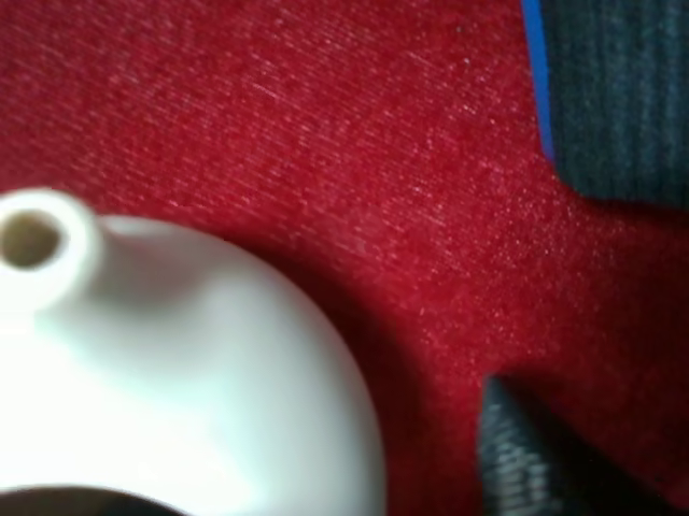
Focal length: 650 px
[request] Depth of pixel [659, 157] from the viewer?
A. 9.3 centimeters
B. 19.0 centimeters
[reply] A
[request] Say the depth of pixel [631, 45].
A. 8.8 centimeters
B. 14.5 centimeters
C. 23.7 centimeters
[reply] A
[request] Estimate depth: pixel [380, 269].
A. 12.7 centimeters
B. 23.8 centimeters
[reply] A
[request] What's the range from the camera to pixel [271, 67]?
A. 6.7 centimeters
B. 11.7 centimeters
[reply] B
